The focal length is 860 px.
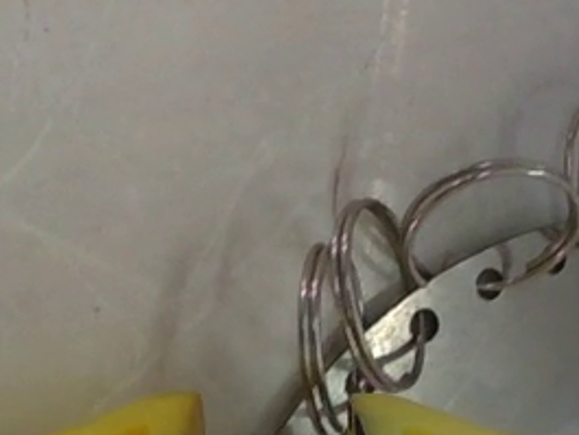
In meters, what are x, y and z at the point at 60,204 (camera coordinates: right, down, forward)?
(-0.026, -0.002, 0.096)

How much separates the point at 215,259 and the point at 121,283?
0.038 feet

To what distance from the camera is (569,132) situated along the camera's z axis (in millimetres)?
127

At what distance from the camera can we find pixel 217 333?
0.342 ft

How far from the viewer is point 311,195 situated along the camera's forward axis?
10.9 cm

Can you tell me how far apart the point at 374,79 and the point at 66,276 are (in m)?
0.047

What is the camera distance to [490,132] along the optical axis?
0.397 feet

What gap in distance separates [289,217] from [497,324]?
35 mm

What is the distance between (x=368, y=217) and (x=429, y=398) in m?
0.025

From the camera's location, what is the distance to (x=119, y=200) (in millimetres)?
98

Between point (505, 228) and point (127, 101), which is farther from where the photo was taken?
point (505, 228)

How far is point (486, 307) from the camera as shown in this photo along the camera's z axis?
0.121 m

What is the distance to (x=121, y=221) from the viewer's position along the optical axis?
99 mm

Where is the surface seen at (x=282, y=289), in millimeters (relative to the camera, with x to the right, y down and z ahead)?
(-1, 9, 108)

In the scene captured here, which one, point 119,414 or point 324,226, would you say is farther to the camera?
point 324,226

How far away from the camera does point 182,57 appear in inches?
3.98

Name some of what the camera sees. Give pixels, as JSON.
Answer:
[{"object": "keyring", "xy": [573, 200]}]
